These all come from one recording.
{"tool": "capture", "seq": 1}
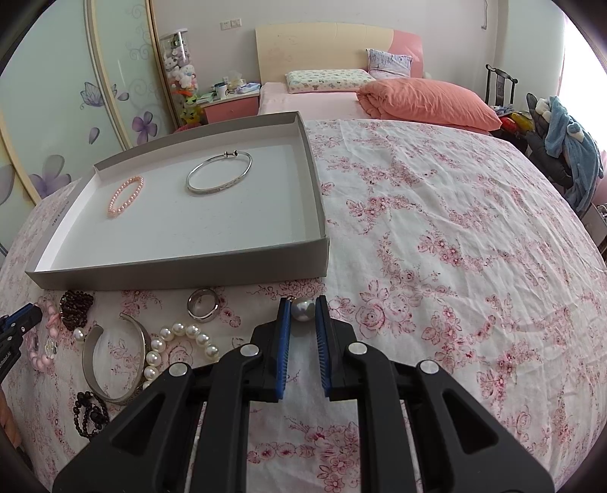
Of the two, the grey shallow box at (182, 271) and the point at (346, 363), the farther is the grey shallow box at (182, 271).
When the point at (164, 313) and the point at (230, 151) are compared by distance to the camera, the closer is the point at (164, 313).
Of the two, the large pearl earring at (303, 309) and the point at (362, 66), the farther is the point at (362, 66).
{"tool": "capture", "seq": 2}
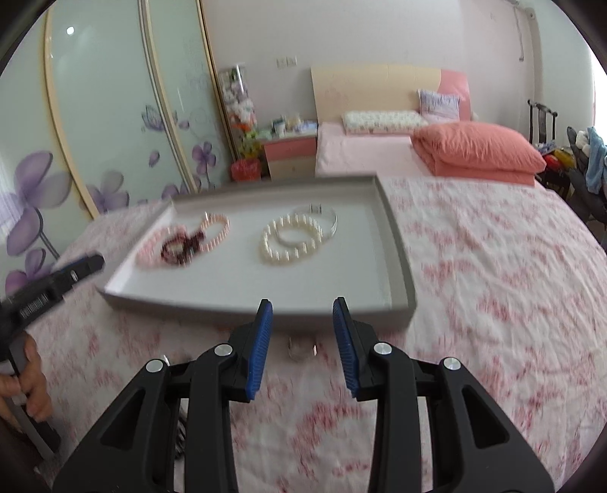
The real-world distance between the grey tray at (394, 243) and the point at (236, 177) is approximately 193 cm.
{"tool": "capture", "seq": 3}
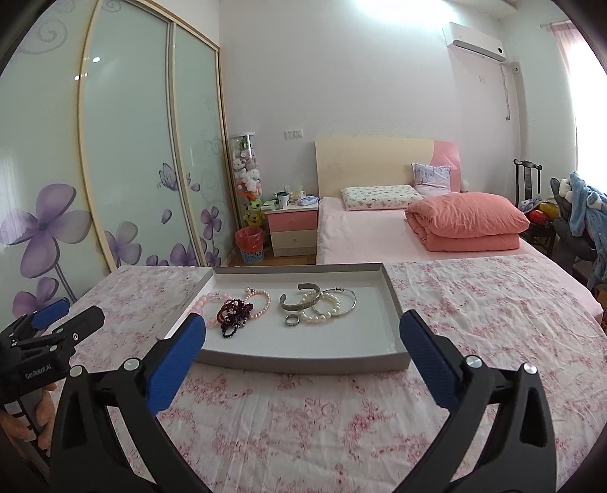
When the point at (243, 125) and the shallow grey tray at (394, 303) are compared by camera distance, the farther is the point at (243, 125).
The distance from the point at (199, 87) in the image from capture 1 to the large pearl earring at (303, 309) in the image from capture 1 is 228 cm.
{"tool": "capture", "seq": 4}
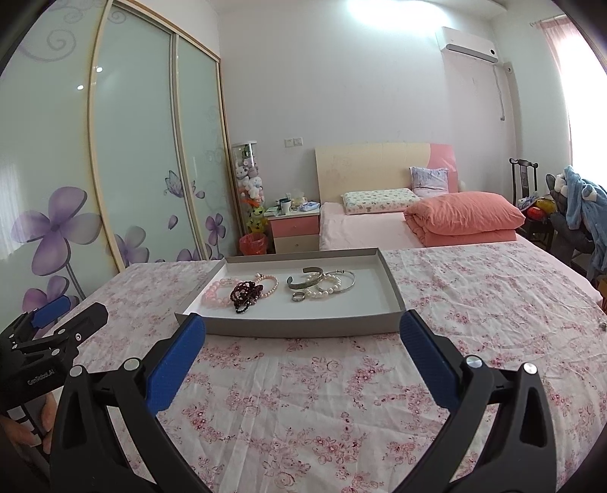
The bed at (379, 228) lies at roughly 154 cm from the camera.
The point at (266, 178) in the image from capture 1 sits 21 cm from the camera.
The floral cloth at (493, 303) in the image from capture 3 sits 29 cm from the camera.
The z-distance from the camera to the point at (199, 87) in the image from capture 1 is 160 cm.
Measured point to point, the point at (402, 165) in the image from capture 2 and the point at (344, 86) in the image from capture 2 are 112 cm apart.
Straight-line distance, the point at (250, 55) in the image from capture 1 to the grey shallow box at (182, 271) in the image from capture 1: 216 cm.
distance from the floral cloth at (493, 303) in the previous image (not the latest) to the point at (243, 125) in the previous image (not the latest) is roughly 241 cm
